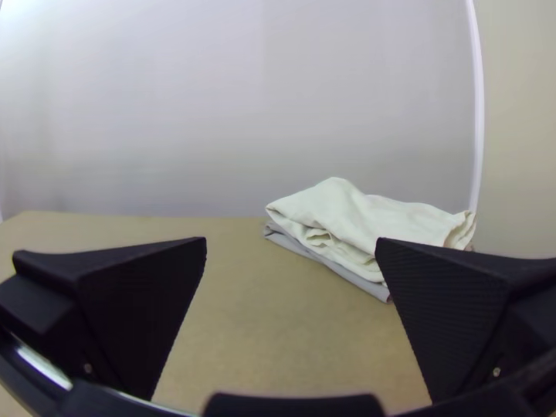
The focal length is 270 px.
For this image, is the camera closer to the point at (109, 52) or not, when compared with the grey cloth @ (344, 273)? No
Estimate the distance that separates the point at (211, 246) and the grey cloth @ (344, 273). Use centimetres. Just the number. 23.1
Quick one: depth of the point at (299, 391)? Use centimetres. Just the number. 18.3
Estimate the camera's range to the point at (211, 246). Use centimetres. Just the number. 44.7
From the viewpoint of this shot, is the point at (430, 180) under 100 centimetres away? Yes
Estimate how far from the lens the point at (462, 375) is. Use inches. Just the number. 1.9
